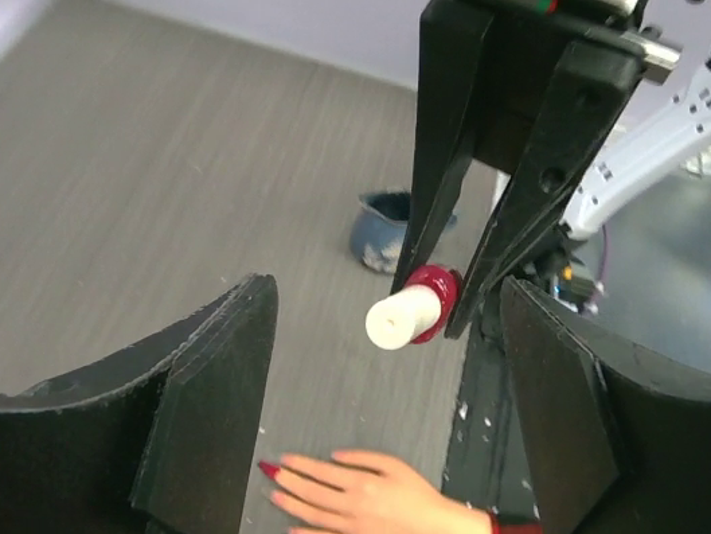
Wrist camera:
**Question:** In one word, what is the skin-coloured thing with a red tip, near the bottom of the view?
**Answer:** Hand

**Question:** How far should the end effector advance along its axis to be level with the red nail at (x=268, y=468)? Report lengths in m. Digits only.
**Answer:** 0.059

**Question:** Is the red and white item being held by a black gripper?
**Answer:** Yes, between its two jaws.

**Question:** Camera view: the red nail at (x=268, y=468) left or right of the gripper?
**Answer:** left

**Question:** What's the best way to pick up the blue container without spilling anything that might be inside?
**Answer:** Grip it gently around its sides and keep it upright.

